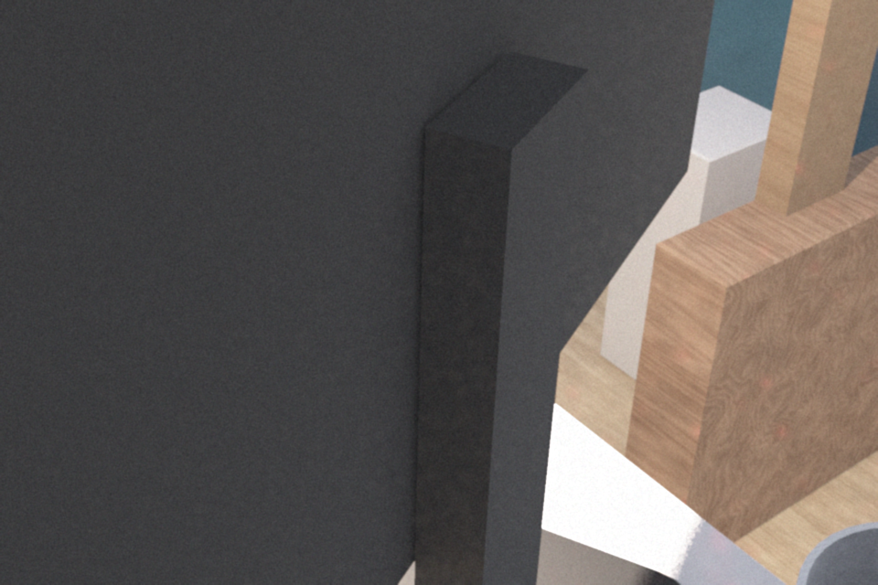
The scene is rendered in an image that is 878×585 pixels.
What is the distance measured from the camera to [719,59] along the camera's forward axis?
7.314ft

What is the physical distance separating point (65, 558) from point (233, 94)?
0.313 ft

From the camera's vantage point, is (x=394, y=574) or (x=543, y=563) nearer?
(x=394, y=574)

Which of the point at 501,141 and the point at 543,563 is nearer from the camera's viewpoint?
the point at 501,141

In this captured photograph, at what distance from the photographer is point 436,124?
1.122 ft

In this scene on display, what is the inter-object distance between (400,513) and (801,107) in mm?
1307

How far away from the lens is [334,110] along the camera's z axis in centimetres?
29.5

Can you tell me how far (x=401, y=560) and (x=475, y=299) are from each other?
0.11 meters

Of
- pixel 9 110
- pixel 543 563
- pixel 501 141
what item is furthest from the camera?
pixel 543 563

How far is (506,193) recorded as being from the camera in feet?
1.11

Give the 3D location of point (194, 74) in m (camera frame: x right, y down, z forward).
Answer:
(-0.046, -0.041, 0.241)

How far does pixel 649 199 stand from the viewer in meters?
0.60

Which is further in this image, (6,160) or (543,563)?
(543,563)

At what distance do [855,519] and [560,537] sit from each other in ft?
4.93

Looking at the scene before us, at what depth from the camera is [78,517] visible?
0.25m

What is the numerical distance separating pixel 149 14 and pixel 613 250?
37.0 centimetres

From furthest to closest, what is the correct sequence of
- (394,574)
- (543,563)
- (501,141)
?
1. (543,563)
2. (394,574)
3. (501,141)

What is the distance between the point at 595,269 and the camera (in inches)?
21.67

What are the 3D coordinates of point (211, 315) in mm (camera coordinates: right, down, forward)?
(-48, 5, 271)

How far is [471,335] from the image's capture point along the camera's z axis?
37.1cm

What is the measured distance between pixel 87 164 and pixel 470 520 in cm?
22.5

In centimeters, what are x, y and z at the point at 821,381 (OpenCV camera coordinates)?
(54.4, 12.7, 183.6)

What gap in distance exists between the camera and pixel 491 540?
1.377 feet
